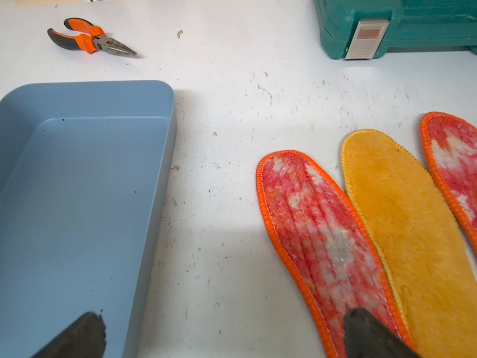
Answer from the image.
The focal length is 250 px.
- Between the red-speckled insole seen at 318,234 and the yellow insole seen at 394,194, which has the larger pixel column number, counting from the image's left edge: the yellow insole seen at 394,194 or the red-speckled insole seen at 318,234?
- the yellow insole
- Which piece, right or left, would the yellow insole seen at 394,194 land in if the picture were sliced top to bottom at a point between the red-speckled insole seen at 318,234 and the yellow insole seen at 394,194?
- right
